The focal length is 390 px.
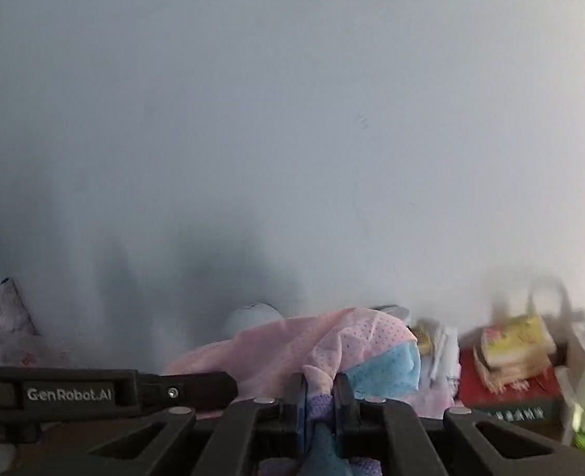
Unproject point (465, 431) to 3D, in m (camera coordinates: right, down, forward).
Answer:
(0.037, 0.040, 0.070)

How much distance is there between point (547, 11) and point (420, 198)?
0.24m

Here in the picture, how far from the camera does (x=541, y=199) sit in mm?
326

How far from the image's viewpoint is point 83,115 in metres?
0.50

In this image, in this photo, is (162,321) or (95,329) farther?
(95,329)

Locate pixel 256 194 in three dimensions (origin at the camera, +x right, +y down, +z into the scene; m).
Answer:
(-0.040, -0.050, 0.442)

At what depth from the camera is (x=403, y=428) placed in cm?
7.4

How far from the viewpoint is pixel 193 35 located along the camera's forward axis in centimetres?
40.4

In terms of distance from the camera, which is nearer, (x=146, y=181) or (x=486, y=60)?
(x=486, y=60)

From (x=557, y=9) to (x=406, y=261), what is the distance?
0.31m

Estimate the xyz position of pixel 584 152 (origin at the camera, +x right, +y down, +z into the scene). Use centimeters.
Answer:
(27.4, -9.3, 29.3)

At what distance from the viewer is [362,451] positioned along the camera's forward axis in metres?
0.09

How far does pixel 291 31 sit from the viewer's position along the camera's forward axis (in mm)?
367

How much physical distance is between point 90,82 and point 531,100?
541 mm

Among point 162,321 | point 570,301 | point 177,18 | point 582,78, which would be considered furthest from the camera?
point 162,321

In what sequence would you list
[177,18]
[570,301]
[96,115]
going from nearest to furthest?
[570,301] < [177,18] < [96,115]

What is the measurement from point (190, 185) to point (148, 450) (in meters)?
0.43

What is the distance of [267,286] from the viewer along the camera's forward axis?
1.558ft

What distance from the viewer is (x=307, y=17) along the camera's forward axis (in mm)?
356

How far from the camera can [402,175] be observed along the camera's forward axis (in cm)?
37.6

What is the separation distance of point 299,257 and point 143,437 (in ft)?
1.23

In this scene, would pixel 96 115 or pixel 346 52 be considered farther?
pixel 96 115

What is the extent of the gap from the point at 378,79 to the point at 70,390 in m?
0.36
